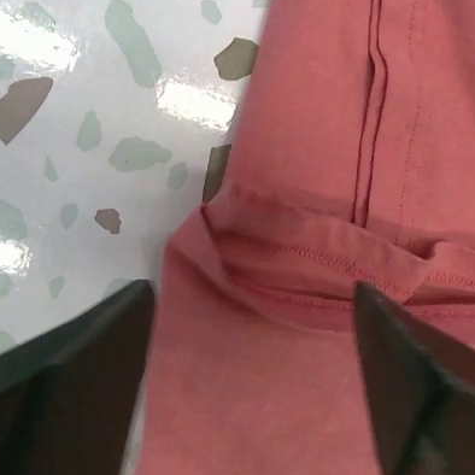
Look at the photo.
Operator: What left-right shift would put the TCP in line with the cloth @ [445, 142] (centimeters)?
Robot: right 8.6
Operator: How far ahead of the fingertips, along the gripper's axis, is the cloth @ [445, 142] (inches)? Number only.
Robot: 3.4
